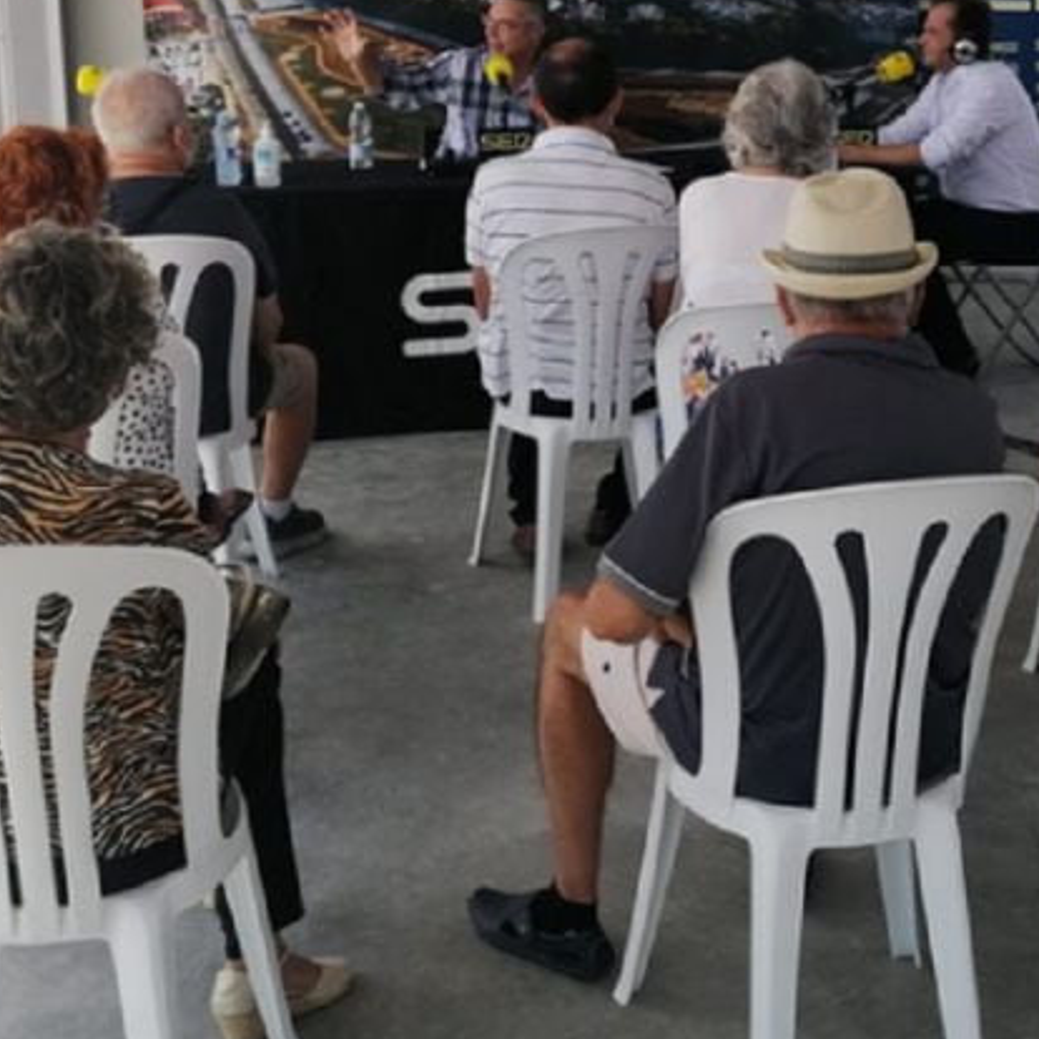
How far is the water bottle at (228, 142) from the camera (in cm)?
574.2
